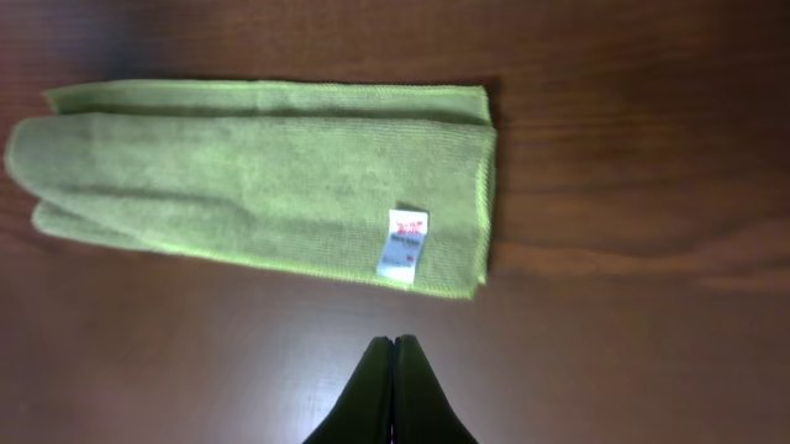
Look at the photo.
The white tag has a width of 0.020 meters.
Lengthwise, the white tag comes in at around 0.037 meters.
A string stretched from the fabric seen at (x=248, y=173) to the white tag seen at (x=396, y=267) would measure 0.105 meters.
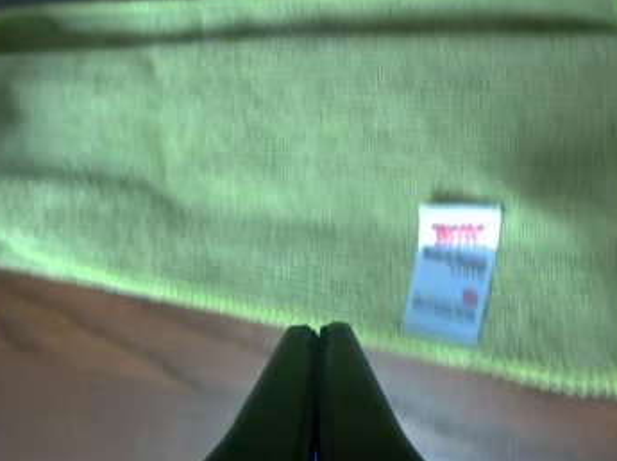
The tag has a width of 0.020 meters.
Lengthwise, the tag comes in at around 0.035 meters.
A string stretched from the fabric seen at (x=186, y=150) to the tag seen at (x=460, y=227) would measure 0.094 meters.
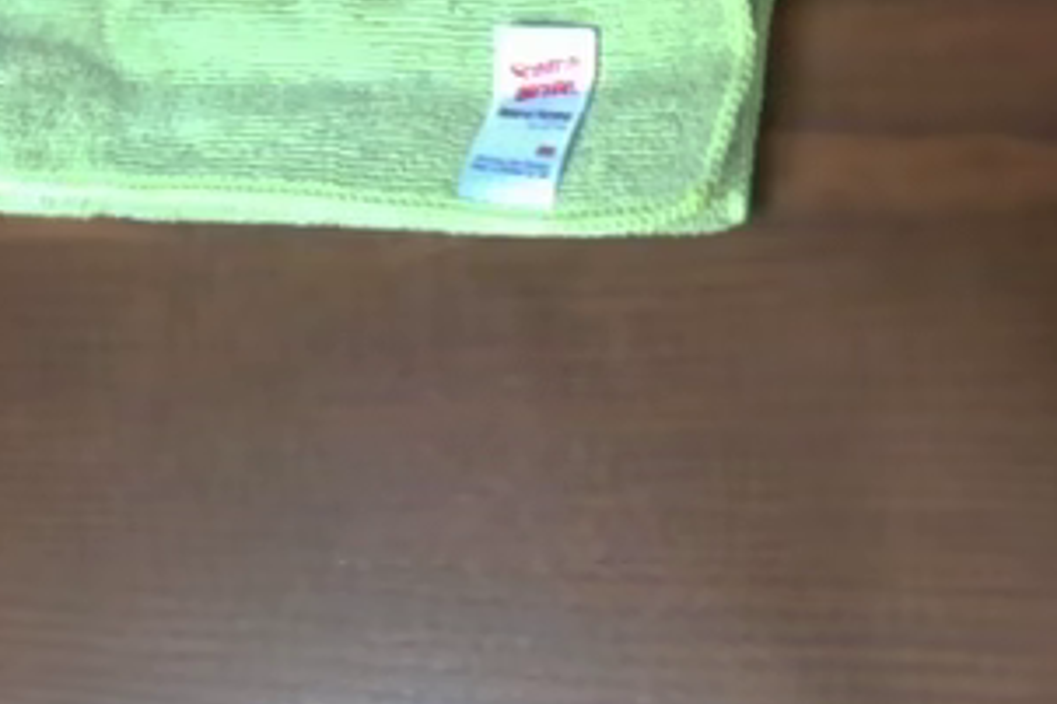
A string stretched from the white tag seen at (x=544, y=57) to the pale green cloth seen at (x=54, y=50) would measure 0.115 meters.
